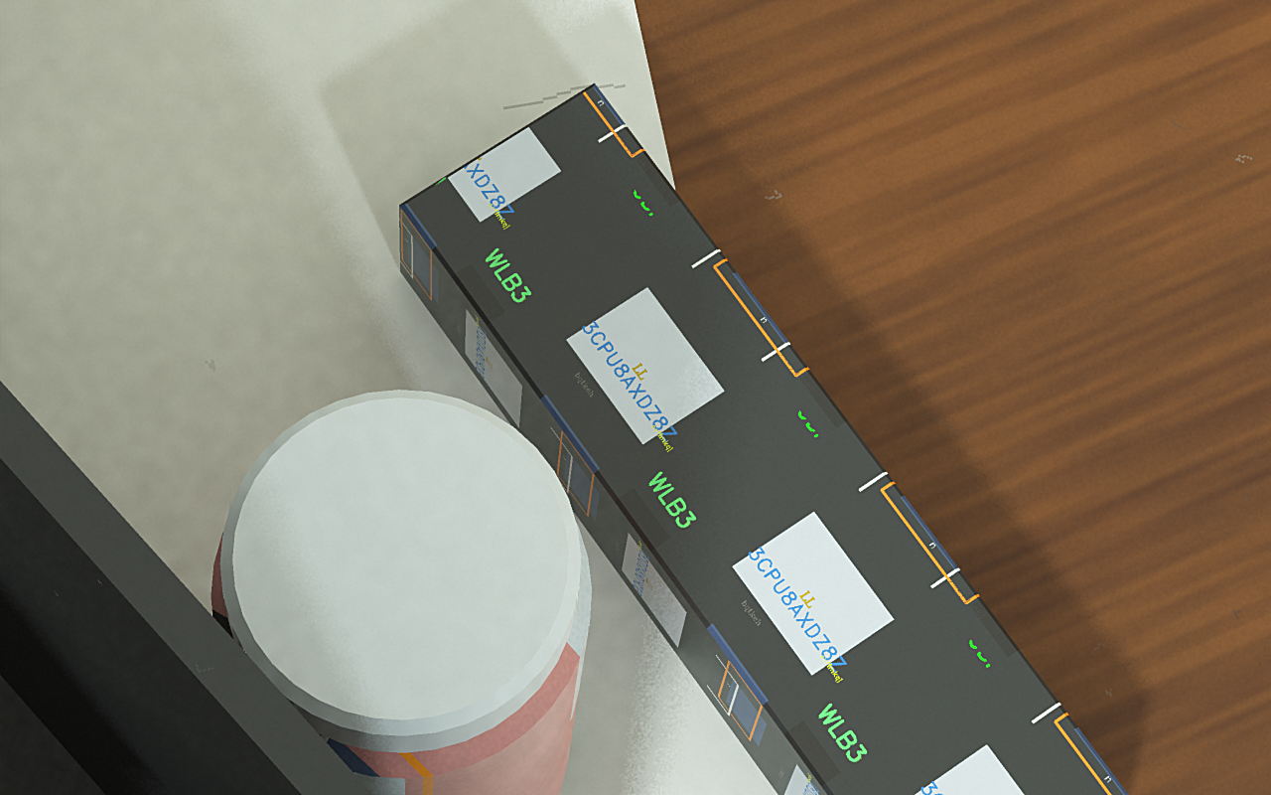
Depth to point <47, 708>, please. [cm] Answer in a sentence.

I'd say 64.7 cm.

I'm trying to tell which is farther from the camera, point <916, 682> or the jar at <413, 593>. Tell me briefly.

Point <916, 682>, by depth.

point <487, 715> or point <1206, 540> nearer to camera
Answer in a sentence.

It's point <487, 715>.

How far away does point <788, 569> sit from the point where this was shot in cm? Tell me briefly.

Somewhere near 65.7 cm.

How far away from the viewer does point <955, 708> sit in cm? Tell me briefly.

65.0 cm.

